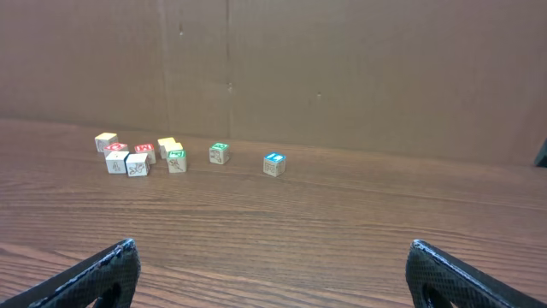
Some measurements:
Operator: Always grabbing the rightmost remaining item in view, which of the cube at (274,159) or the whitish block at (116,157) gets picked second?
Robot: The whitish block
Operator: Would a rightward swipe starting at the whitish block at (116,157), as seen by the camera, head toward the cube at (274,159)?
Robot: Yes
